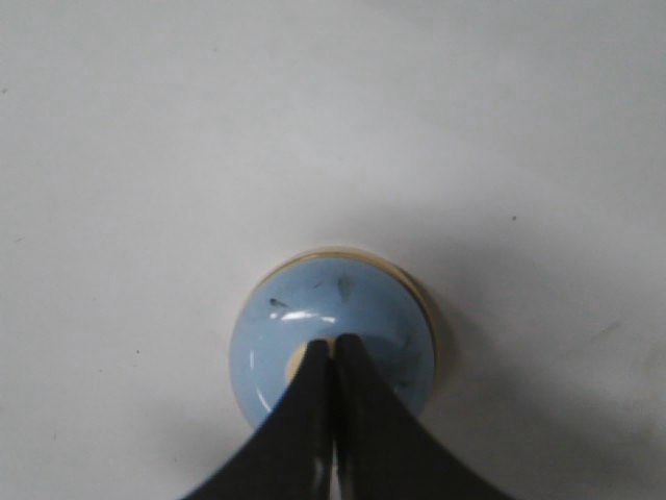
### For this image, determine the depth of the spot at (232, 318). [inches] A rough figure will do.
About 7in.

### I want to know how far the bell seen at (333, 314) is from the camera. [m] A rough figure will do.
About 0.13m.

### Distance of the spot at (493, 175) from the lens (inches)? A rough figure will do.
About 7in.

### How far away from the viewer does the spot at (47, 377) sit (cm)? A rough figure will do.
About 18cm.

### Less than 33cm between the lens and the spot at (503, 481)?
Yes.

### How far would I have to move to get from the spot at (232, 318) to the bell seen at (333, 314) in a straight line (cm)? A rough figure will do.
About 5cm.

